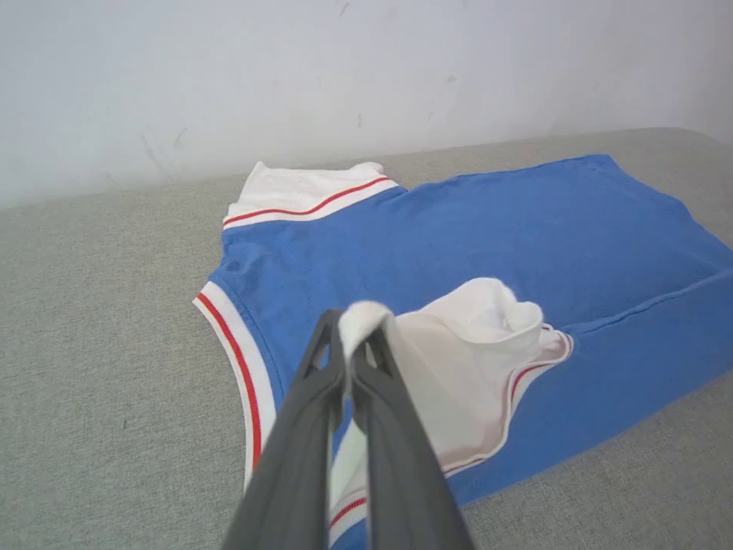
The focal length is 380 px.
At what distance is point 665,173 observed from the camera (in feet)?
1.460

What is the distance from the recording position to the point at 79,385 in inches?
9.24

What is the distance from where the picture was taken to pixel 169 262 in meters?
0.308

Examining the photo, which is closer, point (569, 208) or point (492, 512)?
point (492, 512)

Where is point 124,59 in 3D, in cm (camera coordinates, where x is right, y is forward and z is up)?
(-24.8, 37.0, 22.0)

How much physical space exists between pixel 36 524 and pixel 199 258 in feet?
0.632

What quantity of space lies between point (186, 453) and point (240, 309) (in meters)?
0.094

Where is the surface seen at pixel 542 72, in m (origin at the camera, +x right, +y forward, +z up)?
(0.258, 0.544, 0.297)

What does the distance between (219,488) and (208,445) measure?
24 millimetres

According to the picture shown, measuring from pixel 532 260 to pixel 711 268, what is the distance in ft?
0.544

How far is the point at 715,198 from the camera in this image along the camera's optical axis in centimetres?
41.6

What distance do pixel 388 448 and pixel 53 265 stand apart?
356 millimetres

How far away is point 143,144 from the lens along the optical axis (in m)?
0.449

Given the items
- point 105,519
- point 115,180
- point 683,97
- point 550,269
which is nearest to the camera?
point 105,519

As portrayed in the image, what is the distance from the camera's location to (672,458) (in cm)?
23.8

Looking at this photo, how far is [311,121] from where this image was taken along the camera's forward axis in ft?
1.619

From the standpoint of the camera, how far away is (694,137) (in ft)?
1.730

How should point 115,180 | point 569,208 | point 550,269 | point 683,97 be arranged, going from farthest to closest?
point 683,97 > point 115,180 > point 569,208 > point 550,269

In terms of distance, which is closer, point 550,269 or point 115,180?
point 550,269

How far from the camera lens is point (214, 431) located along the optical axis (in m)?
0.221

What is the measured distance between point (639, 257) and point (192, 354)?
374mm

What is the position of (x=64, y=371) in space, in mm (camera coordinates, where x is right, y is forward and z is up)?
(-197, 241, -63)

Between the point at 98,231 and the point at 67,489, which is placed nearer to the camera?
the point at 67,489
